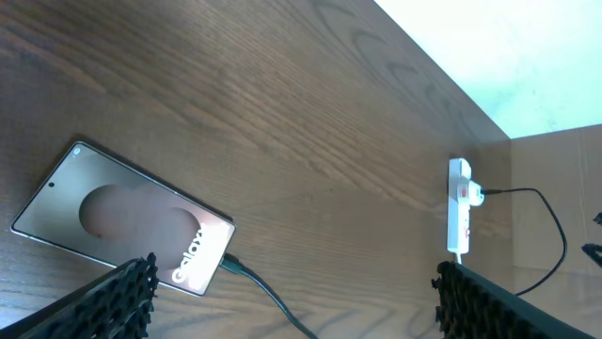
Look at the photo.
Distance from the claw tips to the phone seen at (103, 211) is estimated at 23 centimeters.
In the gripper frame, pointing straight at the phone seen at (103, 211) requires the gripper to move down.
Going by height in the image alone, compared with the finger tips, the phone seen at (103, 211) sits higher.
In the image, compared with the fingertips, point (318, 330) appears lower.
